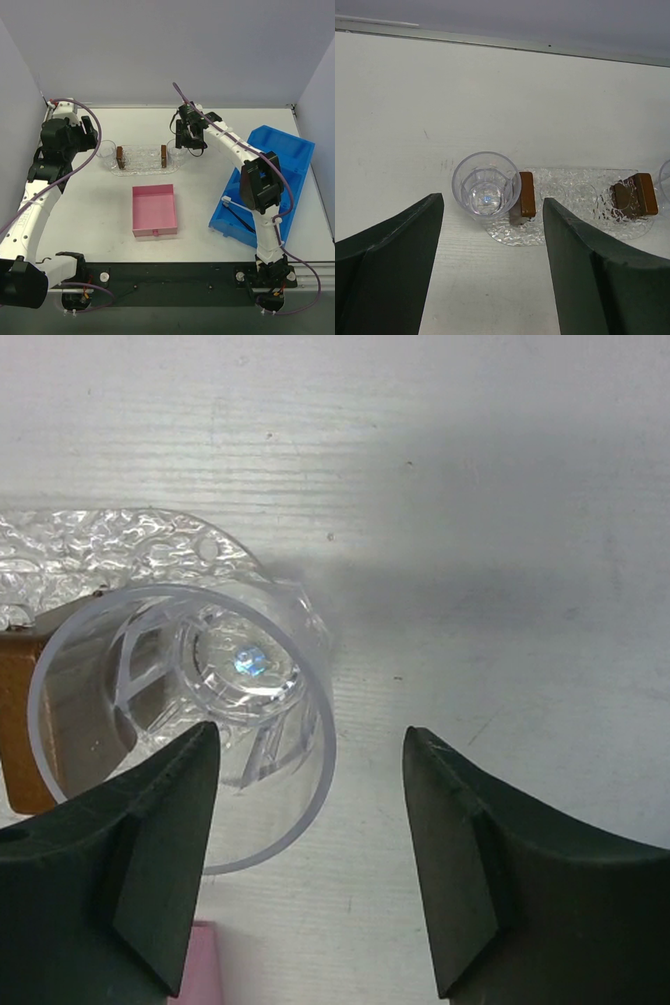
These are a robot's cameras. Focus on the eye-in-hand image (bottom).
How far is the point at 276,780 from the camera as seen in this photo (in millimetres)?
250

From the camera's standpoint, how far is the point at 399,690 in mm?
234

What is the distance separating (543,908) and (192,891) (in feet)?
0.275

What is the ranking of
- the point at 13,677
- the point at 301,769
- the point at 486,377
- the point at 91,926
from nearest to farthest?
the point at 91,926, the point at 13,677, the point at 486,377, the point at 301,769

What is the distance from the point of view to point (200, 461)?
21.1 cm

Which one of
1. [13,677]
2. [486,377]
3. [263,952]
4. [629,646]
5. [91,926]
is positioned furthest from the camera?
[263,952]

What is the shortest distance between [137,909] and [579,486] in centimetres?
20.1

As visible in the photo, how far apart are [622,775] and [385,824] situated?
0.344 ft

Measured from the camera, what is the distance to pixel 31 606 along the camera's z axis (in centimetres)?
23.2

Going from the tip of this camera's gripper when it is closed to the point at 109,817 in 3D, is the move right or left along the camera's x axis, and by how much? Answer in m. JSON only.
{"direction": "left", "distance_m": 0.027}

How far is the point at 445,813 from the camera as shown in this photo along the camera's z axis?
0.337 ft

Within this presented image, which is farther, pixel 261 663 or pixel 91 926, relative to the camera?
pixel 261 663

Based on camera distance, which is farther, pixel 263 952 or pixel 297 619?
pixel 263 952

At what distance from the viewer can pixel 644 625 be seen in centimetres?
21.8

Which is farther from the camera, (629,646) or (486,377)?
(629,646)

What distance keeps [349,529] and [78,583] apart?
11.6 cm

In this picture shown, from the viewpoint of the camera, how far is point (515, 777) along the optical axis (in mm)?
242

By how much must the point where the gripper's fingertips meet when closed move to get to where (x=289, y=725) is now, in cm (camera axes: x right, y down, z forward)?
(-1.3, 0.6, 9.2)

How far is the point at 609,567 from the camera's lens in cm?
21.2

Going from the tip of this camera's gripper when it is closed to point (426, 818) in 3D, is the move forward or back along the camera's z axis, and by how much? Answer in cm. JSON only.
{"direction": "back", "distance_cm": 3.1}

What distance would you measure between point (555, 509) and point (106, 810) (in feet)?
0.621

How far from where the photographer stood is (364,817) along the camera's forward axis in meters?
0.254

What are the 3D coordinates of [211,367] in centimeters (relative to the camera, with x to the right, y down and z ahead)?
(-4.6, -11.2, 20.0)

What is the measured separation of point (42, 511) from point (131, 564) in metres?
0.042

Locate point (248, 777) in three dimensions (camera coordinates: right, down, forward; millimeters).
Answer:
(-40, 50, 251)

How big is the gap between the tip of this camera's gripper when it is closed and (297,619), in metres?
0.087

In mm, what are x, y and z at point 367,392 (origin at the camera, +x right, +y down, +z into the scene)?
(12, -101, 199)
